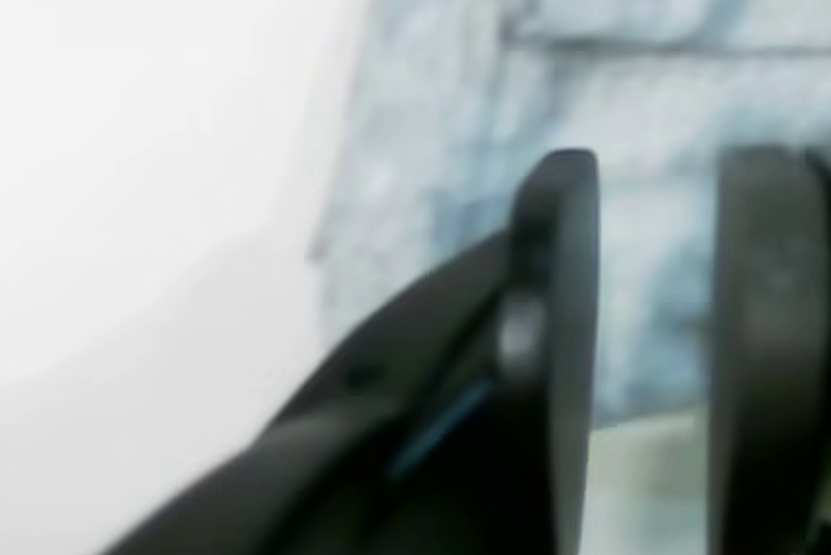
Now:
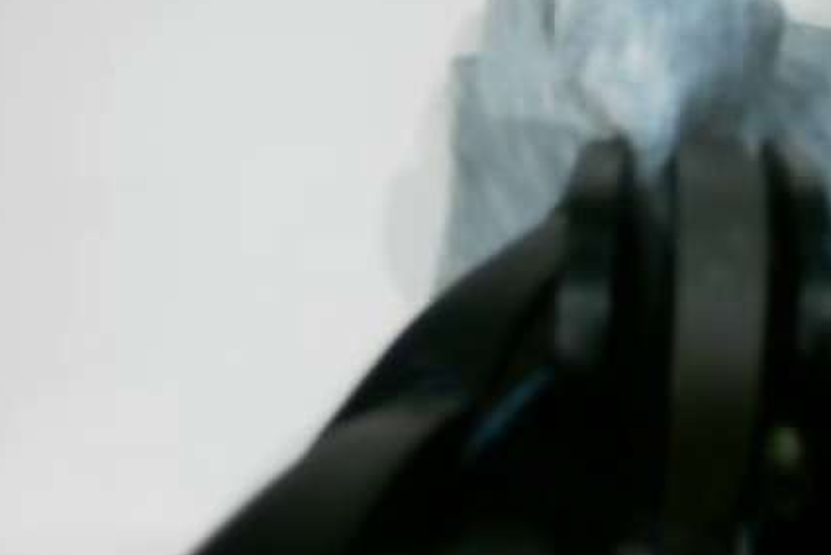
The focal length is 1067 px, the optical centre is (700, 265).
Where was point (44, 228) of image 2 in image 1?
out of view
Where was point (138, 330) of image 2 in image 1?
out of view
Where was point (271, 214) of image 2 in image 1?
out of view
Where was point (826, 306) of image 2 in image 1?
on the gripper
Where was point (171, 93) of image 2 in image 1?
out of view
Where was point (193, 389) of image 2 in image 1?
out of view
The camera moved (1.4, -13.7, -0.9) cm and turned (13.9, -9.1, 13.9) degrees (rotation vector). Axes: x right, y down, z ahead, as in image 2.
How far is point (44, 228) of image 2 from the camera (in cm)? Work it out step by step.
In image 1: out of view, so can't triangulate
Depth by eye ≈ 21.0 cm
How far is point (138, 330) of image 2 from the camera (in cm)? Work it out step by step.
In image 1: out of view, so can't triangulate
Depth by eye ≈ 20.9 cm
